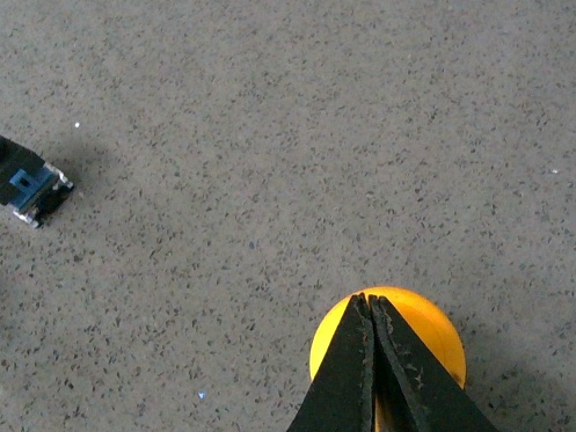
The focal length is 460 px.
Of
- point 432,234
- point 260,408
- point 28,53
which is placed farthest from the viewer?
point 28,53

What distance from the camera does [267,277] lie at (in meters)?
0.215

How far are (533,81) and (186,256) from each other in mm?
204

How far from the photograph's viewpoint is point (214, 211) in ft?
0.783

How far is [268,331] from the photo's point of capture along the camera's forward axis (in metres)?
0.203

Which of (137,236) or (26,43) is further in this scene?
(26,43)

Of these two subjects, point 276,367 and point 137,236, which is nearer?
point 276,367

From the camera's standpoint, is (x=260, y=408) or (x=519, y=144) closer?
(x=260, y=408)

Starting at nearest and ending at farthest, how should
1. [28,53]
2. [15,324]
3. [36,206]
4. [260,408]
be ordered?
[260,408], [15,324], [36,206], [28,53]

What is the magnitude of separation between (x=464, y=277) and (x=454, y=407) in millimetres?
141

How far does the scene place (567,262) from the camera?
0.624 ft

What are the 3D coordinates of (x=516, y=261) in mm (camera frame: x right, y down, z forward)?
(99, 20, 195)

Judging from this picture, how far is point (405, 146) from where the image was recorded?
0.235 metres

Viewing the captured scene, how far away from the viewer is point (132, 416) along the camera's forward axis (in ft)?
0.649

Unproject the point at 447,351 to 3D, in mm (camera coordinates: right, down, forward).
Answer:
(39, 33, 111)

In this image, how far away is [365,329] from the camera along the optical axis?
0.276ft

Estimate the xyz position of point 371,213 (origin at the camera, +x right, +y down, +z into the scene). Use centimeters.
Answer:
(4.0, -0.1, 22.0)

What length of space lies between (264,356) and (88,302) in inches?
3.65

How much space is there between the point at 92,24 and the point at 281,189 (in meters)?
0.214

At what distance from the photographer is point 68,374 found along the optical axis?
0.212 metres

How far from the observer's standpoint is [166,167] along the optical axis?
26.0 cm

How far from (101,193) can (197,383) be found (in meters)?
0.121

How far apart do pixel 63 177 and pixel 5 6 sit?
216 millimetres
